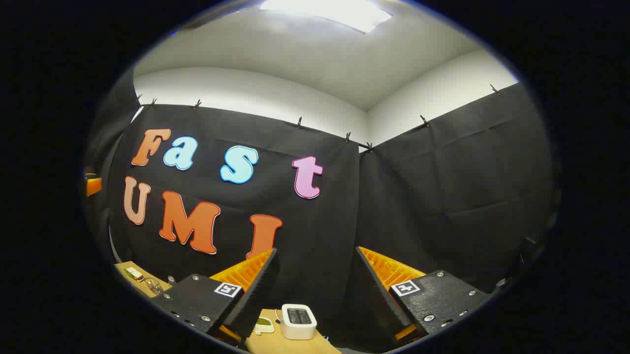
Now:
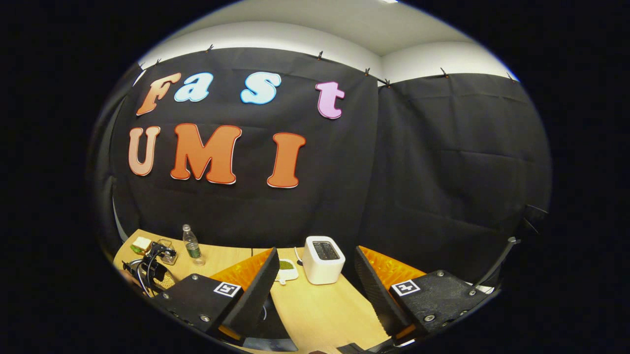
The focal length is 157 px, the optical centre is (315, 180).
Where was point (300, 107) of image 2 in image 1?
[276, 187]
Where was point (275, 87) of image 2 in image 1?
[253, 165]
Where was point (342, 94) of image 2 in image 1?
[320, 170]
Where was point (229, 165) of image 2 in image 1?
[210, 239]
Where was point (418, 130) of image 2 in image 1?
[400, 198]
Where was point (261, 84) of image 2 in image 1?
[239, 160]
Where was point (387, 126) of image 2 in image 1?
[370, 196]
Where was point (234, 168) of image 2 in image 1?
[214, 242]
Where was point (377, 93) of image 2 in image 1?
[359, 162]
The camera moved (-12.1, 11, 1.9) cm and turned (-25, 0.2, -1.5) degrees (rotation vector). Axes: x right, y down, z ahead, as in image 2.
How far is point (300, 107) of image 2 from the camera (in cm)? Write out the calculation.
In image 1: (276, 187)
Lens distortion: too large to triangulate
Estimated depth ~ 70.6 cm
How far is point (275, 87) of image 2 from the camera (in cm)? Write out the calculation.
In image 1: (253, 165)
Lens distortion: too large to triangulate
Estimated depth ~ 63.6 cm
